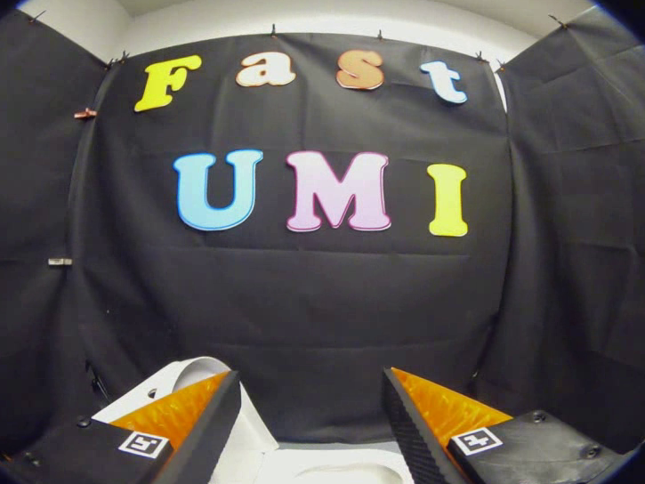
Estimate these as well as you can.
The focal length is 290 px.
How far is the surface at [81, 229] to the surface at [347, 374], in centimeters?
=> around 125.6 cm
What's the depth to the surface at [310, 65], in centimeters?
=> around 101.1 cm
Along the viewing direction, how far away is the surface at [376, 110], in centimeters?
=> around 101.6 cm
